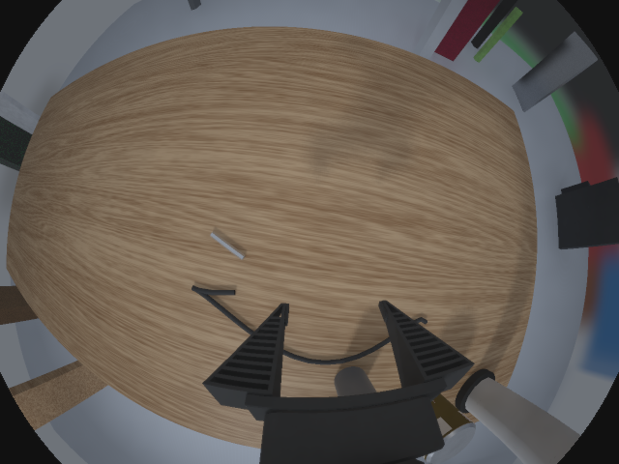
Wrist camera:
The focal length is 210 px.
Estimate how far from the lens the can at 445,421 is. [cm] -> 13.7
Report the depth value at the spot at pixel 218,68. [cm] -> 26.2
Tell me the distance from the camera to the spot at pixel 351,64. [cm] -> 27.4
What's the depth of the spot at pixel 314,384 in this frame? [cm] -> 21.9
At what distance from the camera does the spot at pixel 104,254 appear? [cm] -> 22.0
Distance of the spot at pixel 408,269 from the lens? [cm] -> 24.1
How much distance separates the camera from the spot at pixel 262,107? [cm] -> 25.5
